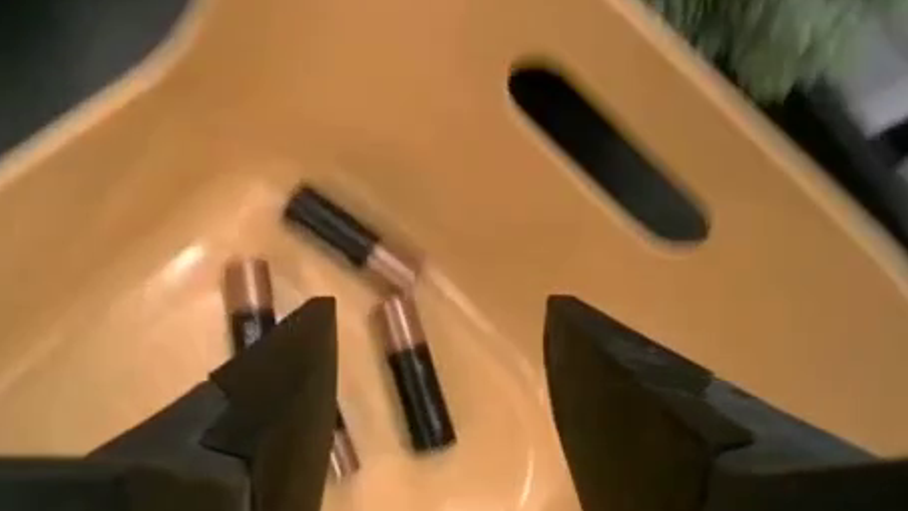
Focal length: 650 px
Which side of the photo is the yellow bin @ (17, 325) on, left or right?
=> left
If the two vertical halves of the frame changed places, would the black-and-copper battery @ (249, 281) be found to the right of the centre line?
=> yes
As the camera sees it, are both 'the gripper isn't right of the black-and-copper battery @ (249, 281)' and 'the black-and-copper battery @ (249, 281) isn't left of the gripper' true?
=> no
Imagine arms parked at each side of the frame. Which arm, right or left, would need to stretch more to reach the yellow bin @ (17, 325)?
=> right
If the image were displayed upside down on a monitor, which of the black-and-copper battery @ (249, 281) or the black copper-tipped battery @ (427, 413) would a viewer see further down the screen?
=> the black-and-copper battery
